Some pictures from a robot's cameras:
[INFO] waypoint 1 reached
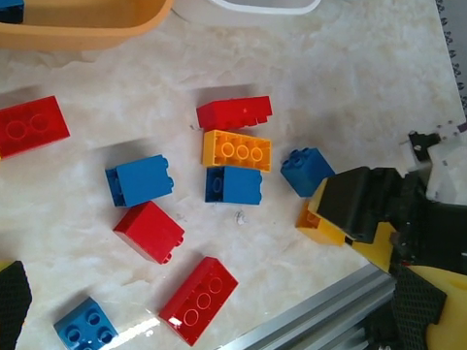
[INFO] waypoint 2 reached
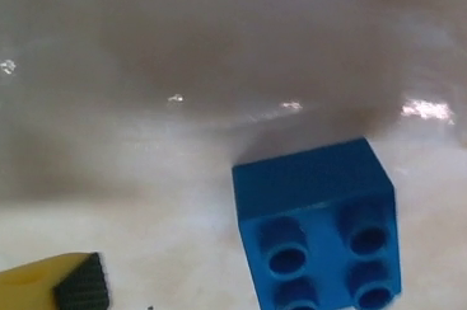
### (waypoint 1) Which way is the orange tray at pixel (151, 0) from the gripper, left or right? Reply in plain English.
Aligning the TCP with the orange tray at pixel (151, 0) requires a shift to the left.

